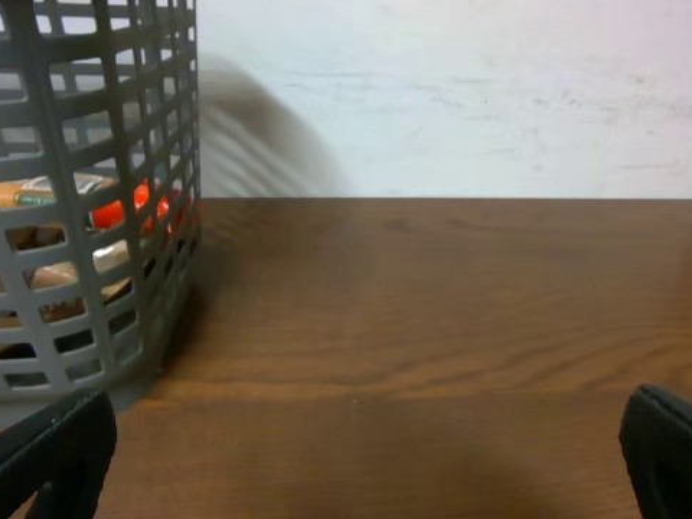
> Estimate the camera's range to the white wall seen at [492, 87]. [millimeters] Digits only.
565
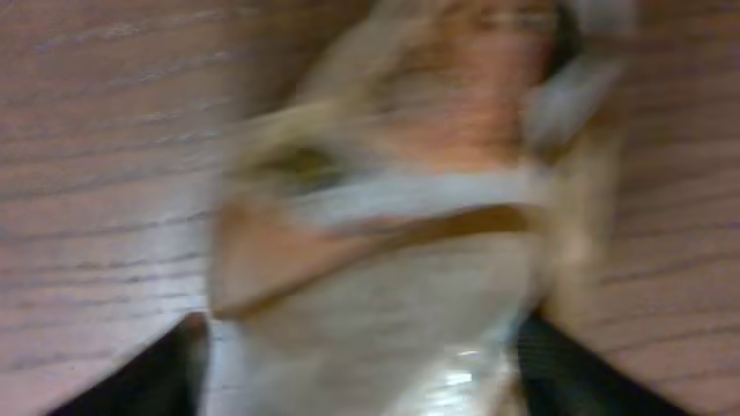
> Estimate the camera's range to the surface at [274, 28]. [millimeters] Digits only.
79
